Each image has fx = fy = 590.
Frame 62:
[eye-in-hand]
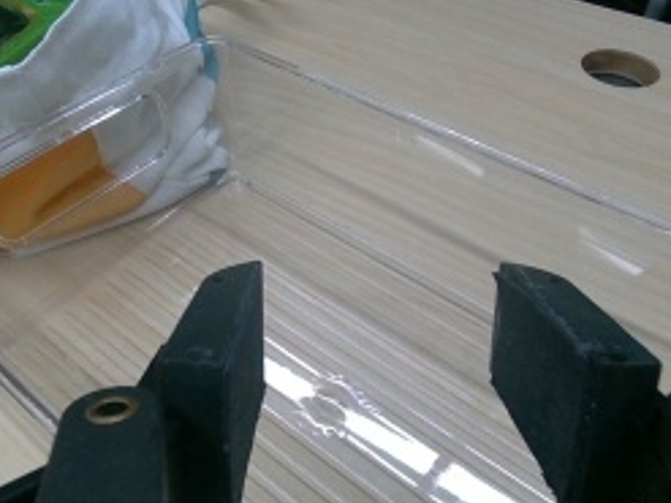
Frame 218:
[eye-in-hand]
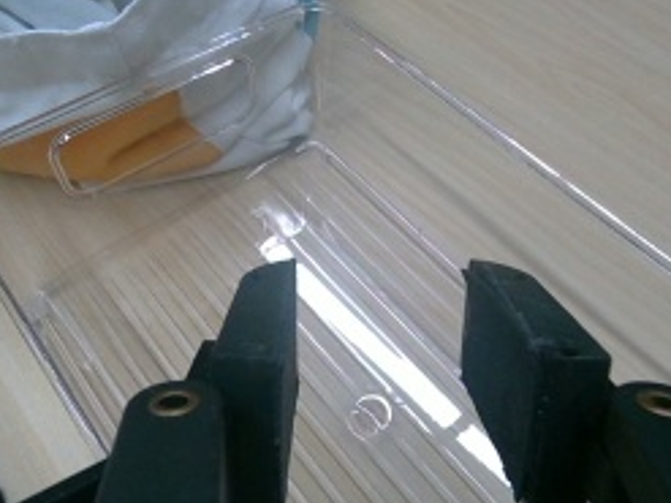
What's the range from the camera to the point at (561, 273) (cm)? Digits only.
26.2
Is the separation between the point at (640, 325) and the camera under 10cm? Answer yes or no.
no
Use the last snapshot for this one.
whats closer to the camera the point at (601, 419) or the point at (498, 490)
point at (601, 419)
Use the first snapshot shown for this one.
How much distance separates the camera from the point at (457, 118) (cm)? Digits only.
35.1
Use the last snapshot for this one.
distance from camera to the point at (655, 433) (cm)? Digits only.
6.4
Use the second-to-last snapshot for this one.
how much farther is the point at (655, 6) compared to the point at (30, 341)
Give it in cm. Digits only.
116.8
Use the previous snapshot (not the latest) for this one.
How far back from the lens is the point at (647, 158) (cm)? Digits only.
32.4
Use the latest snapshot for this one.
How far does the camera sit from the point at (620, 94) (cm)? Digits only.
33.6
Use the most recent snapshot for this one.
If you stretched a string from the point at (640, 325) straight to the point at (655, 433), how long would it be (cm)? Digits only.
20.6
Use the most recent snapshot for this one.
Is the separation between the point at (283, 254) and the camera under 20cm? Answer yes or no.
no
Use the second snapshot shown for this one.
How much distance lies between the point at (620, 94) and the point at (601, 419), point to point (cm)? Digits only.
31.2
